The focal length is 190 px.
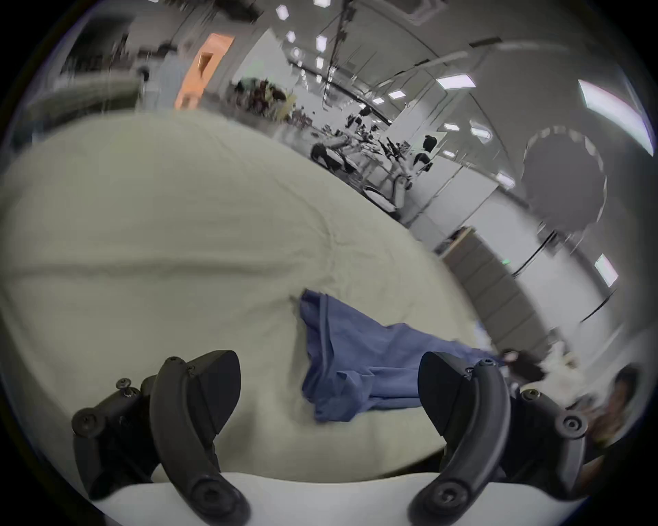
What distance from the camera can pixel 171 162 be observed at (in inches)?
10.24

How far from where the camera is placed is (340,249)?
40.5cm

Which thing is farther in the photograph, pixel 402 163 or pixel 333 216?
pixel 402 163

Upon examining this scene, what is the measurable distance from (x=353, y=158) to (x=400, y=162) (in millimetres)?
3056

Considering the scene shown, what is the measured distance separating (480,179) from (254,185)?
3521mm

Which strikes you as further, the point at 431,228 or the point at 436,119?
the point at 436,119

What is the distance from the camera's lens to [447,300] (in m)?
0.703

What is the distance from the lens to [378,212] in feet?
3.370

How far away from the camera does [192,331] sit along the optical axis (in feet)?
0.434

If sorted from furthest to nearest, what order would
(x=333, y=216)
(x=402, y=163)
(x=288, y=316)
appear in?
1. (x=402, y=163)
2. (x=333, y=216)
3. (x=288, y=316)

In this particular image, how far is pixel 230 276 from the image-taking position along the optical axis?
0.196 metres

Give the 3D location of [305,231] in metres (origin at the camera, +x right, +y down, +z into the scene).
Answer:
(-0.045, -0.062, 0.368)

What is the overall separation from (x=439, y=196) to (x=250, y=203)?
3.769m

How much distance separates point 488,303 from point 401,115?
6216 millimetres

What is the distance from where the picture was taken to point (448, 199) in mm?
2909

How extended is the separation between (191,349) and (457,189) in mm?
3818

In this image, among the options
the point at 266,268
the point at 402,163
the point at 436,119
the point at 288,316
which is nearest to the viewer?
the point at 288,316

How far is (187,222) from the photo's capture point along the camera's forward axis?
0.672 feet

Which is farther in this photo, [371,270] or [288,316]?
[371,270]

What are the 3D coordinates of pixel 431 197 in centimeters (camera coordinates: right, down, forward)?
(199.0, -129.5, 332.9)

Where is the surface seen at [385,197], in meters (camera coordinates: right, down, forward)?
(0.835, -0.999, 2.734)

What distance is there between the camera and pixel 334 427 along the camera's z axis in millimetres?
146

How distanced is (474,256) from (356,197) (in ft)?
3.135
